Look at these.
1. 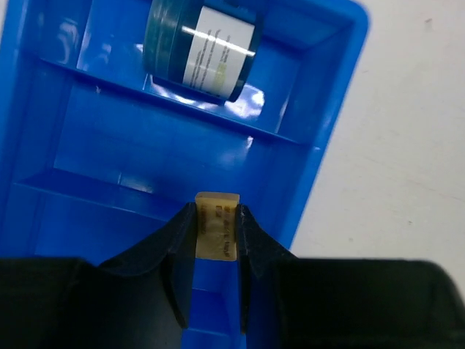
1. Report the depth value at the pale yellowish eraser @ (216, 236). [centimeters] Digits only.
14.1
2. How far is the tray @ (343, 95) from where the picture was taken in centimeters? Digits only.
18.9
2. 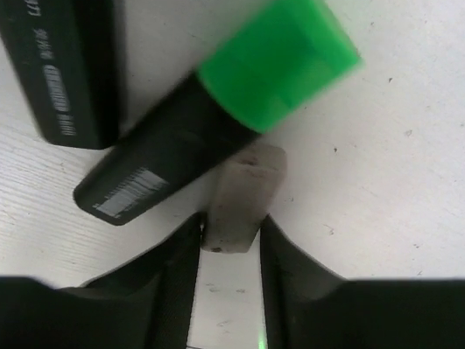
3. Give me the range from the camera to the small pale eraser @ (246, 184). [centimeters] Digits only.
11.8
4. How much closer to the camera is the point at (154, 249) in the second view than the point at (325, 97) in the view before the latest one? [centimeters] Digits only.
9.2
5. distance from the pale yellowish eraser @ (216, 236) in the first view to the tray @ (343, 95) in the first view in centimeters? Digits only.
12.5
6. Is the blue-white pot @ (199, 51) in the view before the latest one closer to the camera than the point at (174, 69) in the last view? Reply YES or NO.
NO
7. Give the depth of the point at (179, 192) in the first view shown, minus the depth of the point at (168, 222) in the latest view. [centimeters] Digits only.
11.2
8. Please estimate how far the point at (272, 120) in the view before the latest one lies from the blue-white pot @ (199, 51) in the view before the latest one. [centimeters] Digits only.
10.3
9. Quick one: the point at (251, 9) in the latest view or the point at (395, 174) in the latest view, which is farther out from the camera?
point at (395, 174) in the latest view
